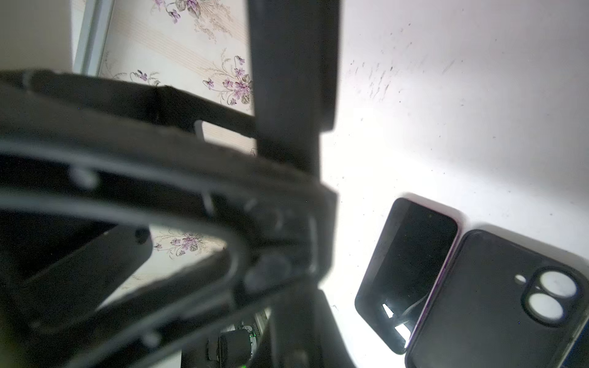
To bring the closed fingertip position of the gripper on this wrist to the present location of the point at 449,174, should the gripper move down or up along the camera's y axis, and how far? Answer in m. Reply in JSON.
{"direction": "up", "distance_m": 0.059}

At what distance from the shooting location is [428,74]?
0.265 m

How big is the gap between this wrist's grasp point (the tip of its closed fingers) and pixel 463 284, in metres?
0.183

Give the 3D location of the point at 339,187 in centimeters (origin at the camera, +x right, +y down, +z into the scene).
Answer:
(6.7, 0.8, 34.1)

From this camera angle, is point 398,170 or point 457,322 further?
point 398,170

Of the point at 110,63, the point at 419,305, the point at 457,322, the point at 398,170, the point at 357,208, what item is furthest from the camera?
the point at 110,63

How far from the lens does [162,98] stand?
0.350 feet

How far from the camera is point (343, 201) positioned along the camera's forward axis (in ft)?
1.079

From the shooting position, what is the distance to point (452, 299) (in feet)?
0.631

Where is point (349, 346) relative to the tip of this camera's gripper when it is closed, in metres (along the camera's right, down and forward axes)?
(0.067, 0.148, 0.171)

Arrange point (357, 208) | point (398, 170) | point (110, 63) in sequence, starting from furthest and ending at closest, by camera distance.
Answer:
point (110, 63) → point (357, 208) → point (398, 170)

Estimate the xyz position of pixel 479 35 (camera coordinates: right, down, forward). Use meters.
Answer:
(0.201, -0.153, 0.229)

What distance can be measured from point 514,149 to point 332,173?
220 mm

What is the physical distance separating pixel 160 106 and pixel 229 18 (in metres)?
0.508

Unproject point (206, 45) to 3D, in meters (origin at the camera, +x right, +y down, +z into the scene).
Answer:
(-0.217, -0.300, 0.484)

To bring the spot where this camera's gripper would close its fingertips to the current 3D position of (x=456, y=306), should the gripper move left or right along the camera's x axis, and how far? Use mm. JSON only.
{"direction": "right", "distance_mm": 146}

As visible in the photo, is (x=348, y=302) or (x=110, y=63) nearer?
(x=348, y=302)

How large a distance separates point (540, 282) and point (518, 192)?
6.7 centimetres

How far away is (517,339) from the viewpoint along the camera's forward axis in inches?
6.19

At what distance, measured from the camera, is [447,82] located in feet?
0.802

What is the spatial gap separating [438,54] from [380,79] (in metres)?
0.080

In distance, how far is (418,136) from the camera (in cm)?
25.7

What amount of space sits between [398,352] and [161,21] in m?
0.660

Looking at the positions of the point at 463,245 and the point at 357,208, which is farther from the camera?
the point at 357,208

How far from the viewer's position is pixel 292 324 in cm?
5.5

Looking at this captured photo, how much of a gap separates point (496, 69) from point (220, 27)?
0.528 meters

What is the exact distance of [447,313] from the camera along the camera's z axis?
19.3 cm
